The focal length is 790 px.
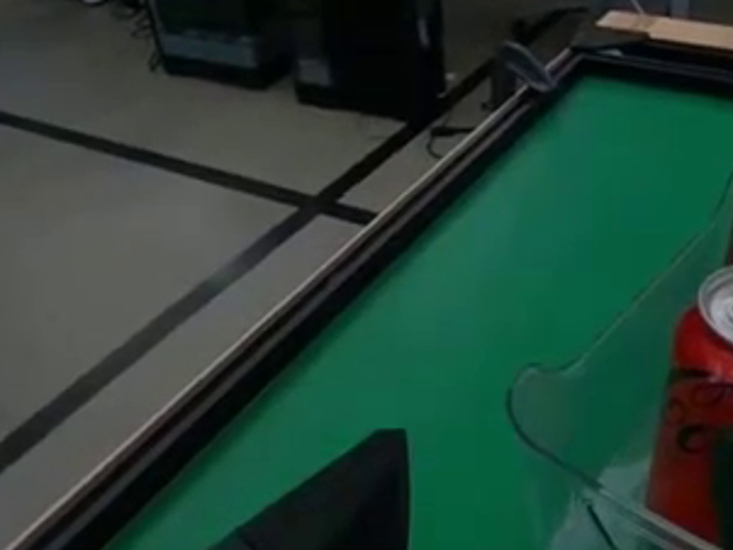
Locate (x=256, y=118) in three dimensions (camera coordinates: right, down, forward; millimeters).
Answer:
(-366, -538, 2847)

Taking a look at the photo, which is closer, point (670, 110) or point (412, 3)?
point (670, 110)

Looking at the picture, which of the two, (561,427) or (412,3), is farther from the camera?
(412,3)

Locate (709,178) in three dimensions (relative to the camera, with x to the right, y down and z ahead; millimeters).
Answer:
(261, -74, 575)

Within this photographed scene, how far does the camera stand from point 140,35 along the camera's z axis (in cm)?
362.6

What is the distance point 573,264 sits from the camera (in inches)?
20.06

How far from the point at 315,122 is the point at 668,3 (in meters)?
1.307

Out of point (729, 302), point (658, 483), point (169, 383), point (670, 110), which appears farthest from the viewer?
point (169, 383)

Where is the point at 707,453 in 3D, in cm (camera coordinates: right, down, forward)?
(12.0, 6.3, 26.2)

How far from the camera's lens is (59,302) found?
6.875 feet

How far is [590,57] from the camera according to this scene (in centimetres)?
74.5

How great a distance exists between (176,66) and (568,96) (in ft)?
9.149

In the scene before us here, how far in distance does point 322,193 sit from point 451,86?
761 millimetres

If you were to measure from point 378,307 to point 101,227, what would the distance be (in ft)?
6.592

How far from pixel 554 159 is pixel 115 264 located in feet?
5.807

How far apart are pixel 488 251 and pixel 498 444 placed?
0.173 metres

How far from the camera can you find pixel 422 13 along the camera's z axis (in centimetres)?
255.0

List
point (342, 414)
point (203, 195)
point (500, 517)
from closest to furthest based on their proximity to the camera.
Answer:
1. point (500, 517)
2. point (342, 414)
3. point (203, 195)

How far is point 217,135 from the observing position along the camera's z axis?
2.768 m

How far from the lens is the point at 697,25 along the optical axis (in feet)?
2.640

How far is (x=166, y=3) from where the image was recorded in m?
3.096

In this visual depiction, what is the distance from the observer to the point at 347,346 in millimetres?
474
